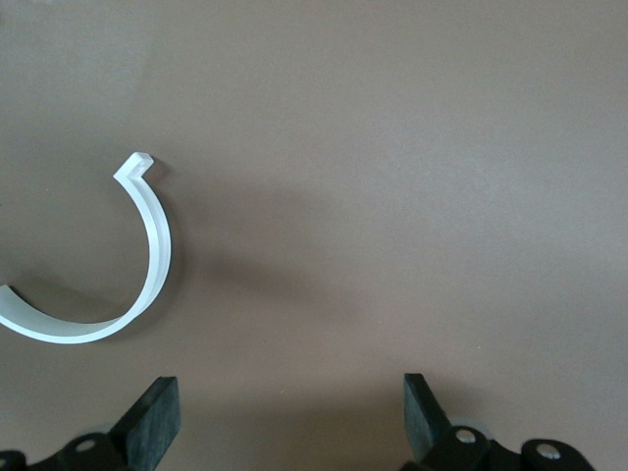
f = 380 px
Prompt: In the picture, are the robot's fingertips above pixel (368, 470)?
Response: Yes.

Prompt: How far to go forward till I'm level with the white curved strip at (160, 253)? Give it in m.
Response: 0.135 meters.

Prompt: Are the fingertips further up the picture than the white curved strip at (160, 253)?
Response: No.

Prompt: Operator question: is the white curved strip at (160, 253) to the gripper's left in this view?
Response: Yes.

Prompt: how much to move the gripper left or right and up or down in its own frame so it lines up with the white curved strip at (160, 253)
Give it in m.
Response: 0.112 meters left, 0.040 meters up.

